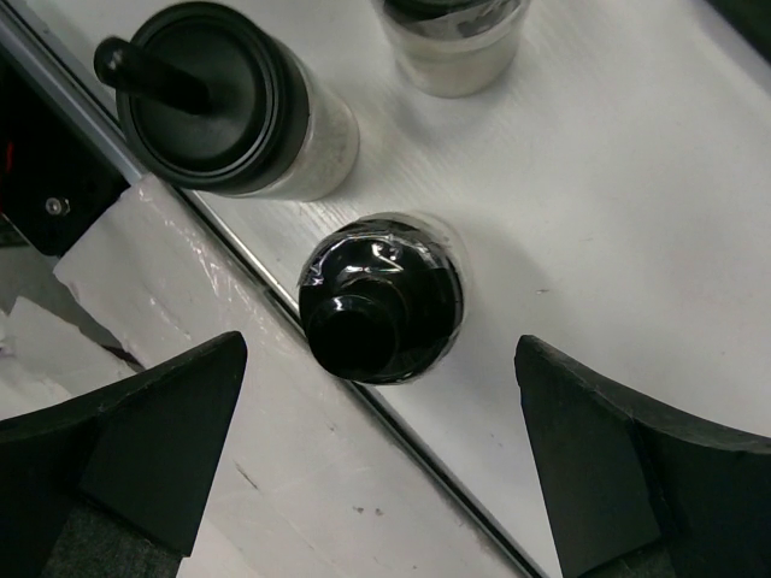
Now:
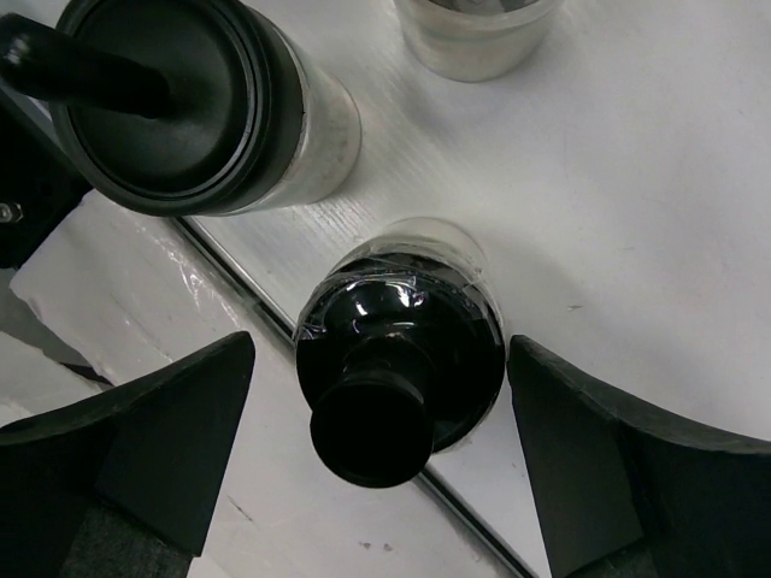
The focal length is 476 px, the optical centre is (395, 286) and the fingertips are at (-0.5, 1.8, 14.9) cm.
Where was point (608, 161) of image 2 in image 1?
[570, 164]
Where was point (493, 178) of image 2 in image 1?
[471, 179]
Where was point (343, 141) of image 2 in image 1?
[343, 145]
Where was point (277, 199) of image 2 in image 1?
[286, 187]
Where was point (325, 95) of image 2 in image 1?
[328, 107]
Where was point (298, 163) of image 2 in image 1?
[303, 156]
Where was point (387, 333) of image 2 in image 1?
[369, 276]
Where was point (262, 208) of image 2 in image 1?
[273, 196]
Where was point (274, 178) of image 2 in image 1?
[284, 166]
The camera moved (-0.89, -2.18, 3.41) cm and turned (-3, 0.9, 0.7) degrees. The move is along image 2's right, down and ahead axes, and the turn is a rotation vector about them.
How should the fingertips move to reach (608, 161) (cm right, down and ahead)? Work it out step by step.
Same point in image 1: (570, 164)
Lens distortion: small
With the camera's turn undone = (570, 164) rotated by (3, -0.9, -0.7) degrees = (562, 136)
Parallax in x = 562 − 608 = -46 px
Pixels from centre = 562 − 395 = 167 px
Depth = (focal length × move right − pixels from centre × move ahead) / parallax = (476 × (-0.89) − 167 × 3.41) / (-46) = (-423.64 − 569.47) / (-46) = -993.11 / (-46) = 21.6 cm
Right of the camera = (x − centre x) × depth / focal length = (608 − 395) × 21.6 / 476 = 9.7 cm
Down from the camera = (y − centre y) × depth / focal length = (161 − 286) × 21.6 / 476 = -5.7 cm
From the fingertips = (right, down, depth) − fingertips = (9.7, -5.7, 21.6) − (-0.5, 1.8, 14.9) = (10.2, -7.5, 6.7) cm
Between the fingers? no
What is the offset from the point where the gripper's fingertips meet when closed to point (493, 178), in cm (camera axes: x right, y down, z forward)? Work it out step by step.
Same point in image 1: (471, 179)
Lens distortion: small
With the camera's turn undone = (471, 179) rotated by (3, -0.9, -0.7) degrees = (463, 152)
Parallax in x = 463 − 493 = -30 px
Pixels from centre = 463 − 395 = 68 px
Depth = (focal length × move right − pixels from centre × move ahead) / parallax = (476 × (-0.89) − 68 × 3.41) / (-30) = (-423.64 − 231.88) / (-30) = -655.52 / (-30) = 21.9 cm
Right of the camera = (x − centre x) × depth / focal length = (493 − 395) × 21.9 / 476 = 4.5 cm
Down from the camera = (y − centre y) × depth / focal length = (178 − 286) × 21.9 / 476 = -5.0 cm
From the fingertips = (right, down, depth) − fingertips = (4.5, -5.0, 21.9) − (-0.5, 1.8, 14.9) = (5.0, -6.8, 7.0) cm
Between the fingers? no
